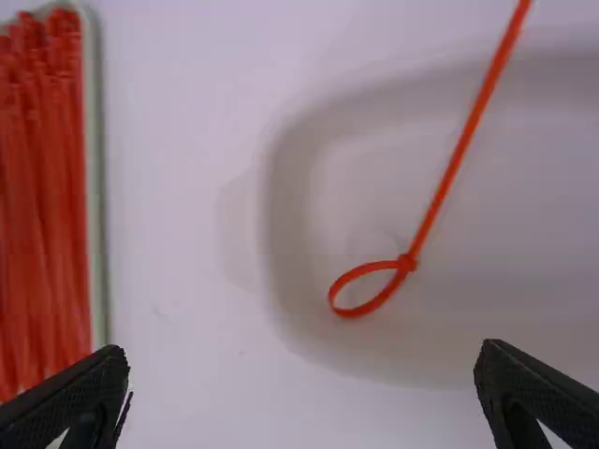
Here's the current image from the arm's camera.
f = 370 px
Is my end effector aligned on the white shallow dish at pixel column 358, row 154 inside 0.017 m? no
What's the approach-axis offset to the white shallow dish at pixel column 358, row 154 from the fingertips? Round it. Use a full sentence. The along-axis distance from the fingertips to the white shallow dish at pixel column 358, row 154 works out to 5 in.
